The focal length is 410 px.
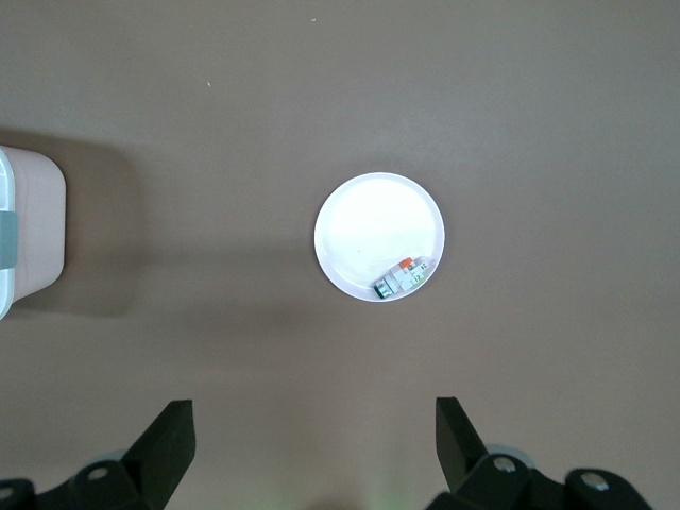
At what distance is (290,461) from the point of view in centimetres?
66.1

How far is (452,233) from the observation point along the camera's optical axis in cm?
60.0

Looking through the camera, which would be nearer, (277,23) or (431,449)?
(277,23)

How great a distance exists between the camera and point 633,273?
1.992 ft

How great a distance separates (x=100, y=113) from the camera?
575 millimetres

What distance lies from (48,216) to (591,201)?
0.755 m

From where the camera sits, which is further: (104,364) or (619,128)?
(104,364)

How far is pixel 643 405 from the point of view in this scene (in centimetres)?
64.2

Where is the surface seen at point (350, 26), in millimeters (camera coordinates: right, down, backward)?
(10, -313, -554)

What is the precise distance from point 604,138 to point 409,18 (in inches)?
12.61

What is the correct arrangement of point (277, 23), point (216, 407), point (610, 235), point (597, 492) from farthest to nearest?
point (216, 407) → point (610, 235) → point (277, 23) → point (597, 492)

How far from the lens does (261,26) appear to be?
1.821 ft

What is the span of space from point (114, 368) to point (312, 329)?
1.044ft

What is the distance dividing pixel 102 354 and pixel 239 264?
26.3 centimetres

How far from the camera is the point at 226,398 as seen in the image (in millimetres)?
644

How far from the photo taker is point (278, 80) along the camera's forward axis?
0.567 m

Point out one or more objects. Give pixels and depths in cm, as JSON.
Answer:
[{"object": "white lidded box", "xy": [28, 228], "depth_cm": 49.9}, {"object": "pink plate", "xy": [368, 222], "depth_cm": 59.5}]

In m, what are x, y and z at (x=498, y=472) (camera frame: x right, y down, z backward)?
(0.039, 0.053, -0.101)
